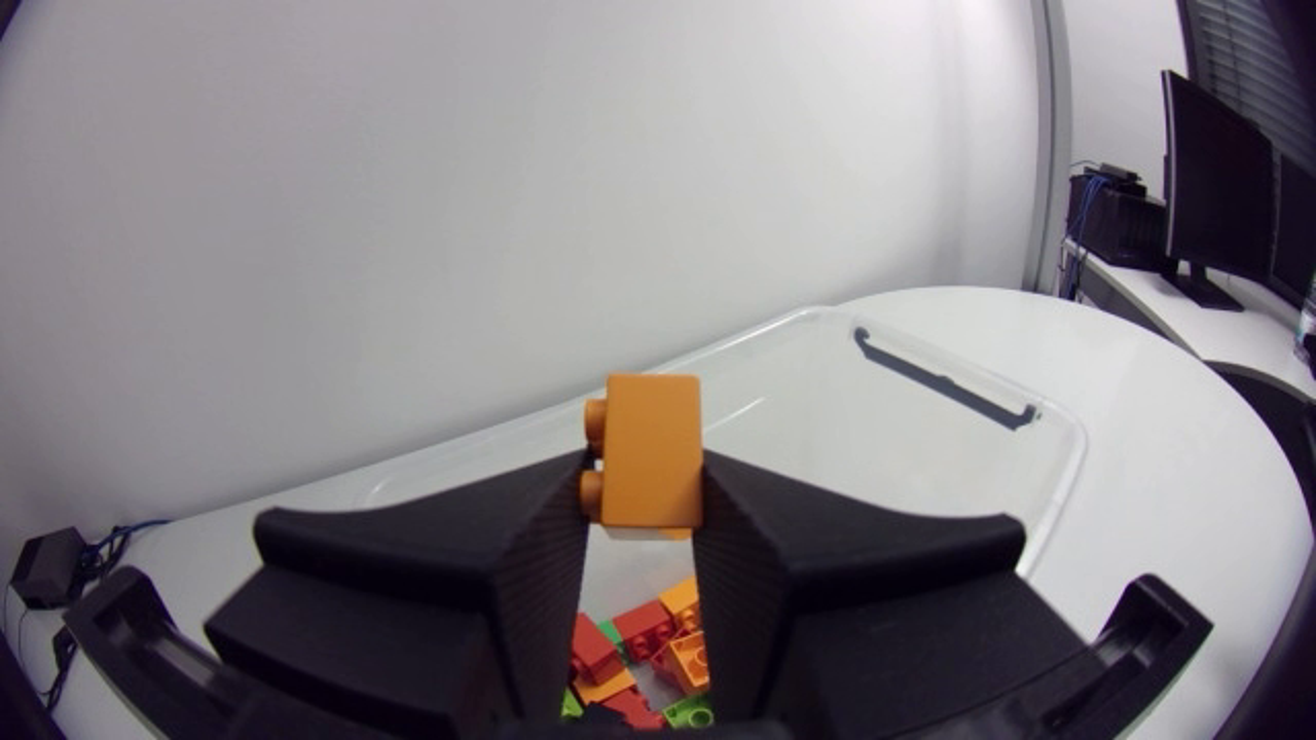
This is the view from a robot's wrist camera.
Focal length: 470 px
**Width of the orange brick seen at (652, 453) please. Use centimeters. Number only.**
2.1

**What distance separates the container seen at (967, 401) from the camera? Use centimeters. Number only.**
19.8

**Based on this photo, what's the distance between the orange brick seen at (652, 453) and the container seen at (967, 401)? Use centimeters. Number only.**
19.8

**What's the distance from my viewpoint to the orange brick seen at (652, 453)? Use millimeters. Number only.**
94

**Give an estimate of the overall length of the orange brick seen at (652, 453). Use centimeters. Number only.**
3.2

